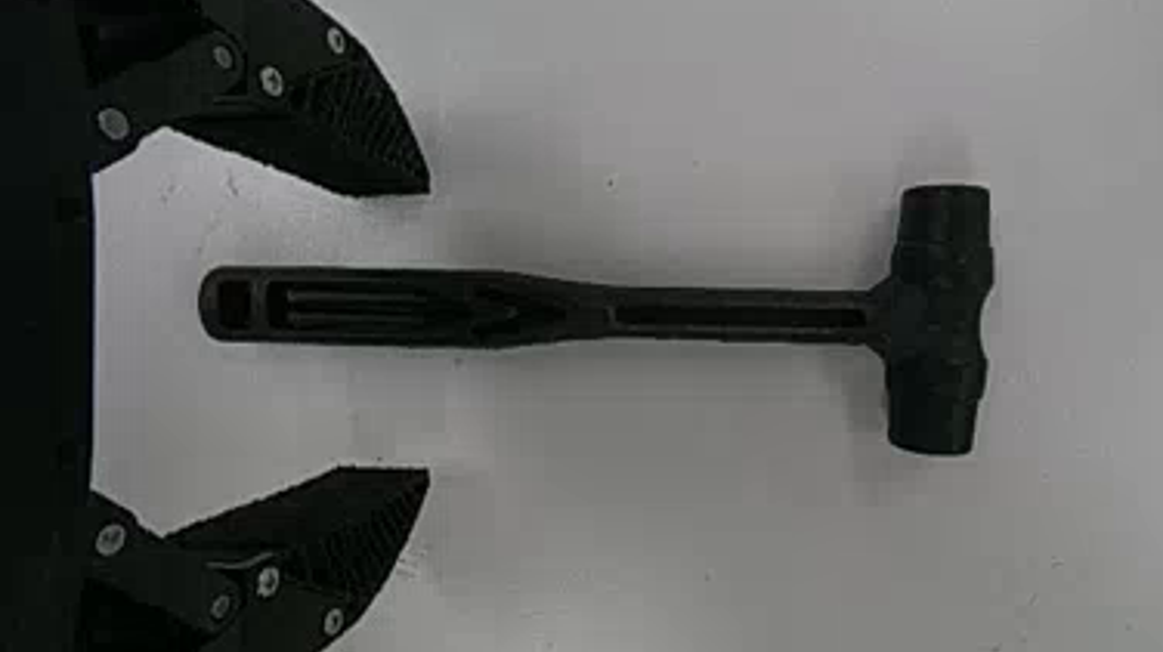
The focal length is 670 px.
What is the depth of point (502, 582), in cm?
19.7
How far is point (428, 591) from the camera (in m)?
0.20
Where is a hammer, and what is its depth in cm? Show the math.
Pixel: (416, 310)
Endpoints: (202, 319), (978, 319)
Size in pixels = 978 - 202 = 776 px
Real size ≈ 20.0 cm
Depth = focal length * real size / size in pixels = 670 * 20.0 / 776 = 17.3 cm
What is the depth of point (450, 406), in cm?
19.2
